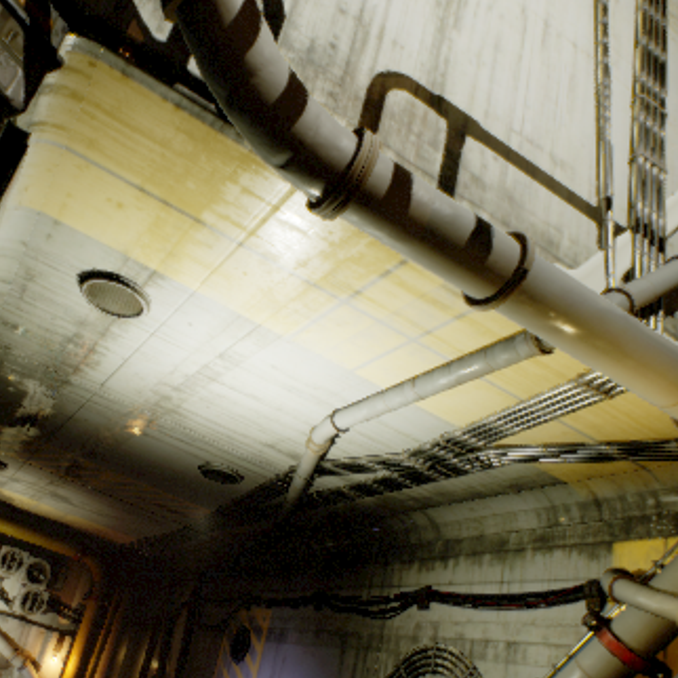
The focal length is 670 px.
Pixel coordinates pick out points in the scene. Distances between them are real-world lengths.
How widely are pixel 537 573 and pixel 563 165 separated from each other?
17.7 ft

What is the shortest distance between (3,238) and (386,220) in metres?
4.22

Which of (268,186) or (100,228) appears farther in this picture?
(100,228)

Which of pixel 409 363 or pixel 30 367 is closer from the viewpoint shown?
pixel 409 363

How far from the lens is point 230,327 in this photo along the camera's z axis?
299 inches

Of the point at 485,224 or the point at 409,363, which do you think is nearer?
the point at 485,224

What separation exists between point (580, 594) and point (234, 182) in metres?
6.71

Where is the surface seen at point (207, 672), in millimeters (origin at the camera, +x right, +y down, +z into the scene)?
(-3210, 8187, 15425)

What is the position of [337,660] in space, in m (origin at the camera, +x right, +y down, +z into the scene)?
(-0.05, 5.85, 11.89)

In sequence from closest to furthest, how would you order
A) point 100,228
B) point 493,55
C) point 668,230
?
point 100,228 < point 493,55 < point 668,230

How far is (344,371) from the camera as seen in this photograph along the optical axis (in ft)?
26.2

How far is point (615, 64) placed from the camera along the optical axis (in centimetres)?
855

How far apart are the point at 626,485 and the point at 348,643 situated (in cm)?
572

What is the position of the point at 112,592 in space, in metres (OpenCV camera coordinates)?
(-7.23, 8.14, 19.92)

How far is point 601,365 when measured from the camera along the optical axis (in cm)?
595

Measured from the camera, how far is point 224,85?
4423mm

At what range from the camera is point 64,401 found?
10529 mm

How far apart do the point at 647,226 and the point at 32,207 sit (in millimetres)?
6020

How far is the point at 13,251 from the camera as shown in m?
6.98

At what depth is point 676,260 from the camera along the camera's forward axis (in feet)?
23.6

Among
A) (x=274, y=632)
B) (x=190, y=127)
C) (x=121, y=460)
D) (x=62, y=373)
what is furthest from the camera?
(x=274, y=632)

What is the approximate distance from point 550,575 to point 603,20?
6.66 meters

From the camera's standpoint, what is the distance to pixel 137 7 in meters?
4.84
